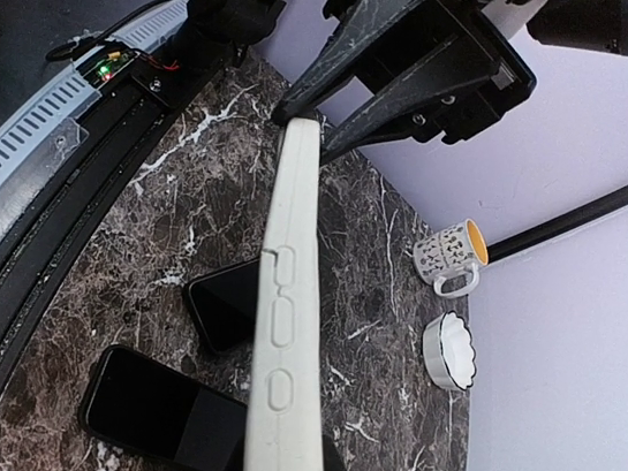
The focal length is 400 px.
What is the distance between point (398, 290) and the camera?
626mm

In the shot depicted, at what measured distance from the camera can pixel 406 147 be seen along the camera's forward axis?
75.7 centimetres

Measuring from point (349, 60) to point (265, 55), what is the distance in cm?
57.3

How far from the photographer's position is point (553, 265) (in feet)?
2.545

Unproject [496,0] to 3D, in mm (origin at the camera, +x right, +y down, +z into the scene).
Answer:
(91, -115, 157)

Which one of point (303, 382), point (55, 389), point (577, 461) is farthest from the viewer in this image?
point (577, 461)

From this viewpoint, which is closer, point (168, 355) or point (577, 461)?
point (168, 355)

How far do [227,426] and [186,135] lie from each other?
12.15 inches

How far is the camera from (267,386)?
0.059 metres

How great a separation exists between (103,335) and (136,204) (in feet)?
0.419

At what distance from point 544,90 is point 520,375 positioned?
54.4 centimetres

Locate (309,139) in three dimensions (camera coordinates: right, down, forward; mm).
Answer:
(-1, -31, 125)

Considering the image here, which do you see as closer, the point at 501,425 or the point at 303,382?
the point at 303,382

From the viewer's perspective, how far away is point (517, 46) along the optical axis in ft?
1.849

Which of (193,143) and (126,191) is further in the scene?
(193,143)

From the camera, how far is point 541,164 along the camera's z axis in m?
0.724

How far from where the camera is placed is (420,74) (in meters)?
0.134

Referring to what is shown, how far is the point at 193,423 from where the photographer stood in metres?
0.286

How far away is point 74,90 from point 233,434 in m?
0.364

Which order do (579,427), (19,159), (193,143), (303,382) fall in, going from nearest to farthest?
(303,382)
(19,159)
(193,143)
(579,427)

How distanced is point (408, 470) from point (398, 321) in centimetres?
22.6

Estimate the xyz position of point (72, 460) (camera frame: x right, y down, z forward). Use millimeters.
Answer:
(-171, 160, 212)

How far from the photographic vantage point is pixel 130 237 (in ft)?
1.059
